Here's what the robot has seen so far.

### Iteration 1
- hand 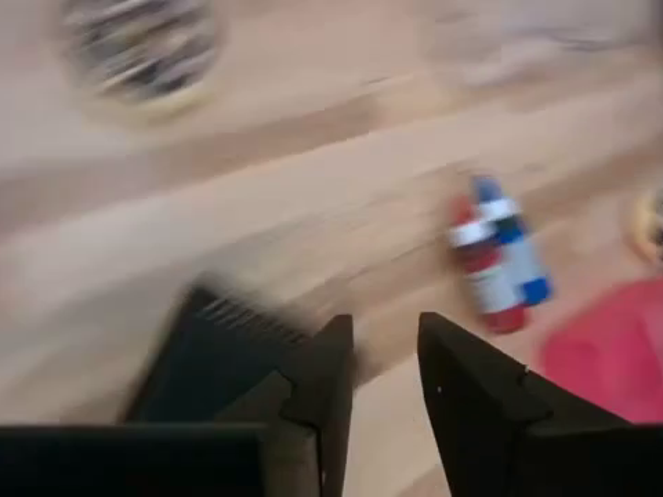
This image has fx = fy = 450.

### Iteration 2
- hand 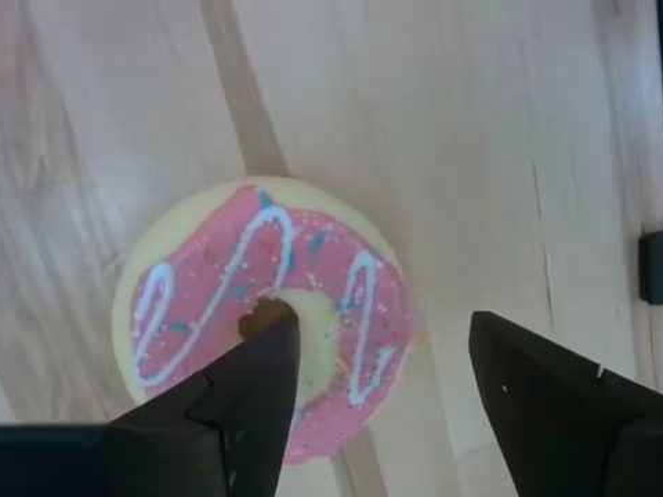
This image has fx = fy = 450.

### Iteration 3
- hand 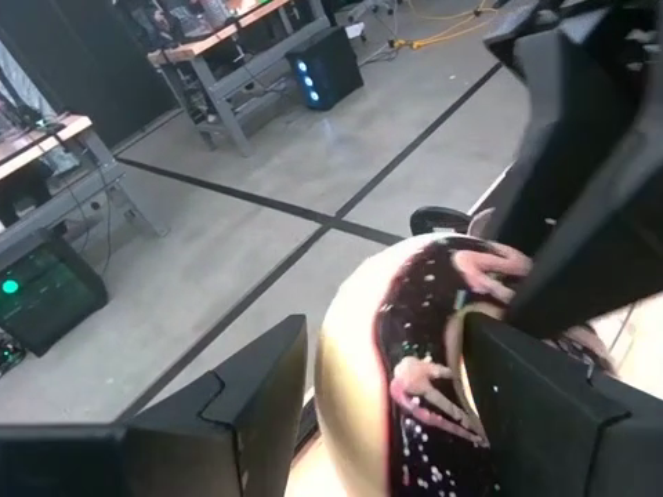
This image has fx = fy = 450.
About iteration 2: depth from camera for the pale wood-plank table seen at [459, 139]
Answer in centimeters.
About 14.0 centimetres.
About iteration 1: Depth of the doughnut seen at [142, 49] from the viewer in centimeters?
The depth is 29.2 centimetres.
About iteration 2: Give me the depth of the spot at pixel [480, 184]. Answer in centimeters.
14.4 centimetres from the camera.
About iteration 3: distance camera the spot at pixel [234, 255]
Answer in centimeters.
The depth is 250.0 centimetres.
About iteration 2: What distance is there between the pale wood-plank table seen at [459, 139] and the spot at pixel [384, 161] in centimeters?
About 2.5 centimetres.
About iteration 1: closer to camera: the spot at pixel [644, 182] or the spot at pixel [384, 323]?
The spot at pixel [384, 323] is closest.
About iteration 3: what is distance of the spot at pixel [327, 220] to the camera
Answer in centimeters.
Estimated at 247.4 centimetres.
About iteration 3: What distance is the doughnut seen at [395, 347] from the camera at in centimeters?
Its depth is about 9.0 centimetres.
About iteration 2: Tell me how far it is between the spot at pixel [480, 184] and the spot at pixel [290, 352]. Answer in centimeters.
It's about 8.8 centimetres.
